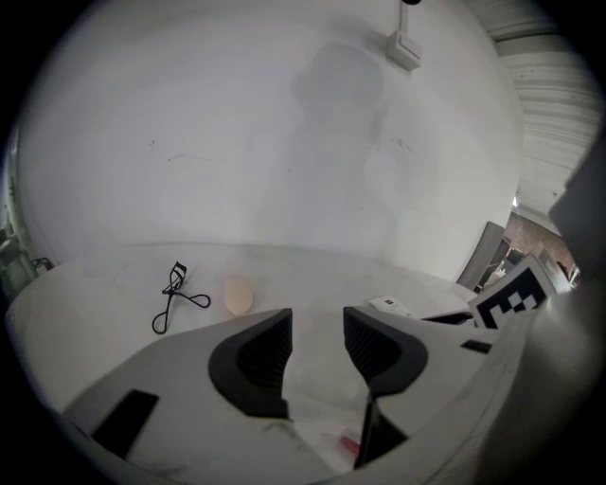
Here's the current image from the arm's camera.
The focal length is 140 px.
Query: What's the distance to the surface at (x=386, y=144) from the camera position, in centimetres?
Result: 27.8 cm.
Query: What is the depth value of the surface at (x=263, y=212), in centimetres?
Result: 28.4 cm.
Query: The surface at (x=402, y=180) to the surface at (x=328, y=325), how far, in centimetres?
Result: 38.9 cm.
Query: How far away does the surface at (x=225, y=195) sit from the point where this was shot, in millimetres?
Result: 252 mm.
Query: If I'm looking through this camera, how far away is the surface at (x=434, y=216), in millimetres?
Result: 371 mm.
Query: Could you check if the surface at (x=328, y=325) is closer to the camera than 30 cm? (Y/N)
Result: Y.
